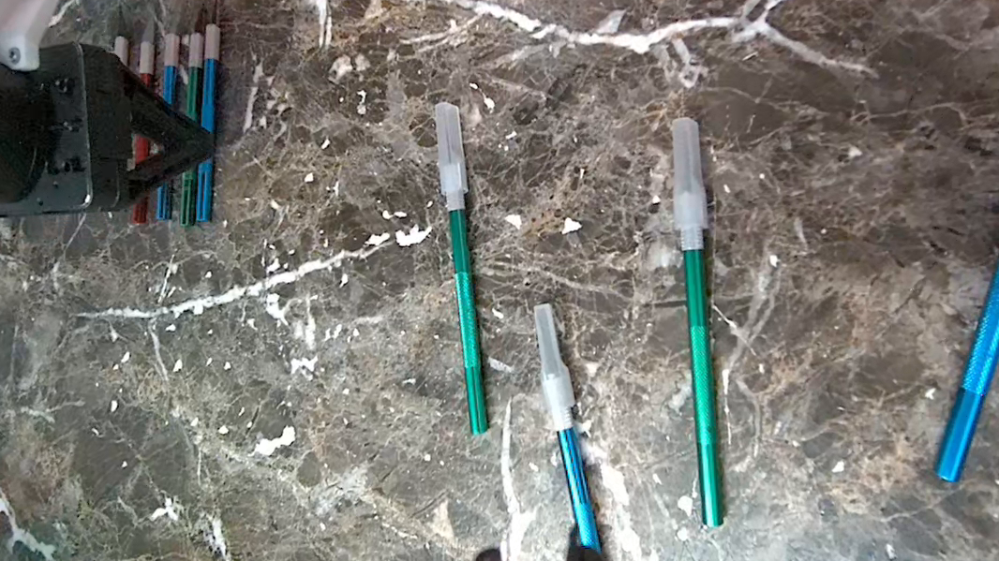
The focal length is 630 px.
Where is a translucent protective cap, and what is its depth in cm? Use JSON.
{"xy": [452, 160], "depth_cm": 29.8}
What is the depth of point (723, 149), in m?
0.246
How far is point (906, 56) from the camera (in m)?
0.219
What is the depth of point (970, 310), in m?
0.204
